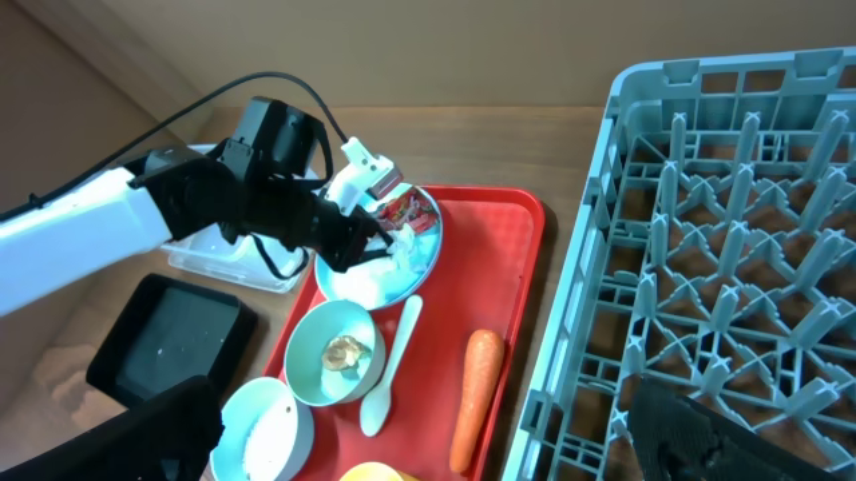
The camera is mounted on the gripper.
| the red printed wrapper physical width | 60 mm |
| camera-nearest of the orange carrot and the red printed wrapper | the orange carrot |
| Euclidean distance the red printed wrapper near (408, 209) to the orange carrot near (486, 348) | 182 mm |
